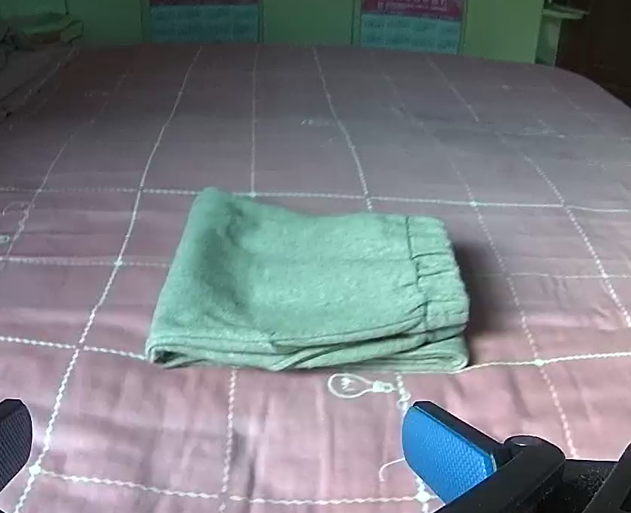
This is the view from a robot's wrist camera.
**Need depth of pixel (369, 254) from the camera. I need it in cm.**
54.1

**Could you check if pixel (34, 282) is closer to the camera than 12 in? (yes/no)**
no

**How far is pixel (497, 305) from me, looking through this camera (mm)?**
593

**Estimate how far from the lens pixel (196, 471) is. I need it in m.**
0.391

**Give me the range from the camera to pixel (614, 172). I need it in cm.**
91.6

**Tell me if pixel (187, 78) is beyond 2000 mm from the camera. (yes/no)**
no

